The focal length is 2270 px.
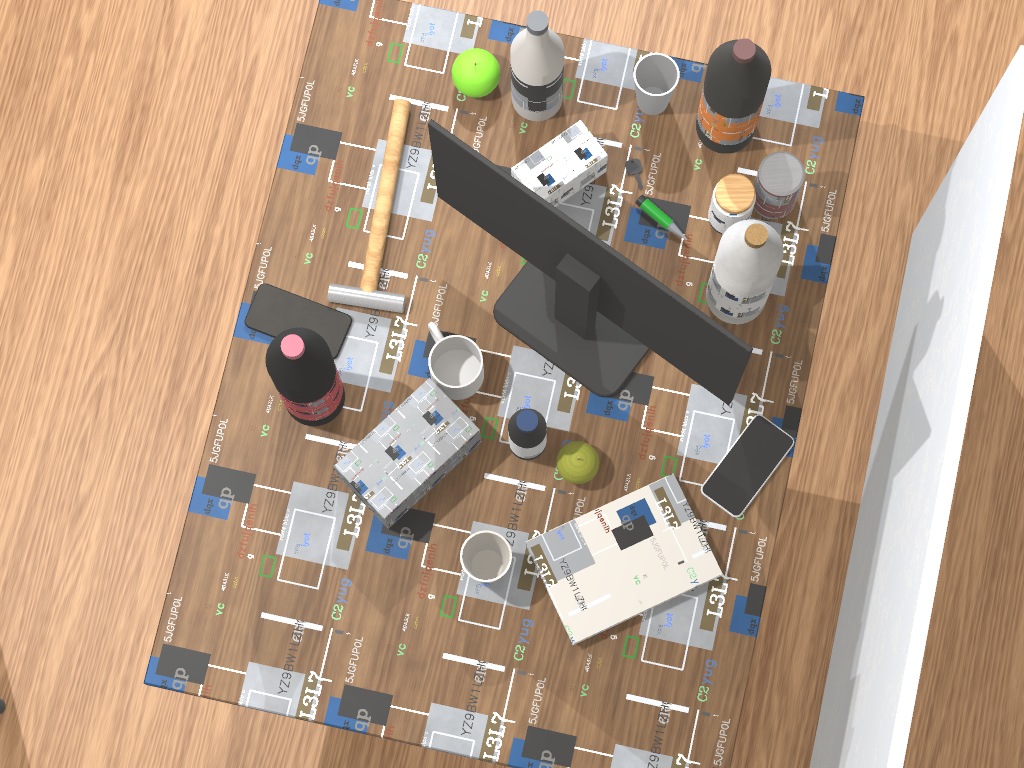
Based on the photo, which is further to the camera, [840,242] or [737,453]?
[840,242]

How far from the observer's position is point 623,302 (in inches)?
120.30

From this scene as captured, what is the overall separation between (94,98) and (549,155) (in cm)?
112.3

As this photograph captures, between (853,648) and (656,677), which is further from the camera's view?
(853,648)

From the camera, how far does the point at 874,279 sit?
3946mm

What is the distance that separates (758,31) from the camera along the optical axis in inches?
159.40

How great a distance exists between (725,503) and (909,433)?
0.348 meters

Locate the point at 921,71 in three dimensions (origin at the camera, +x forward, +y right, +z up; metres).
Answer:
(4.029, 0.727, 0.555)

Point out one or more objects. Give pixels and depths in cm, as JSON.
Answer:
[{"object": "key", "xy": [634, 169], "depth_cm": 333.5}, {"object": "can", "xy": [778, 184], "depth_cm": 320.3}]

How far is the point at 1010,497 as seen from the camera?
3.860 metres

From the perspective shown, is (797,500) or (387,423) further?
(797,500)

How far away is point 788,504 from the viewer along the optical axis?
12.668 feet

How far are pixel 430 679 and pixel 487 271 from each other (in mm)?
597

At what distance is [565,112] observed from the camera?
11.018 feet

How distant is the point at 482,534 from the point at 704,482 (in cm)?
33.4

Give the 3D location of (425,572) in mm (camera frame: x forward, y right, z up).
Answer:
(3210, -122, -267)

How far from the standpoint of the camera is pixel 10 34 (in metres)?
4.061

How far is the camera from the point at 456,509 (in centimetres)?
323.0
